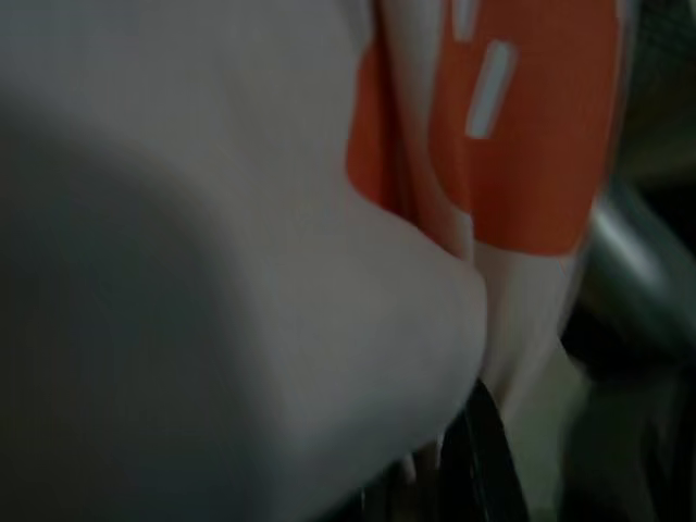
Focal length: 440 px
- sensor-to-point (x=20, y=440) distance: 8 cm.
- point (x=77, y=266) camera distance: 9 cm.
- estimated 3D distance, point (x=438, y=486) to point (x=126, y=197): 8 cm.
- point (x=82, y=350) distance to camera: 8 cm.
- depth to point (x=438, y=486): 8 cm.
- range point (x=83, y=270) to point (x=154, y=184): 2 cm.
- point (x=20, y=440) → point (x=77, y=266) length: 3 cm.
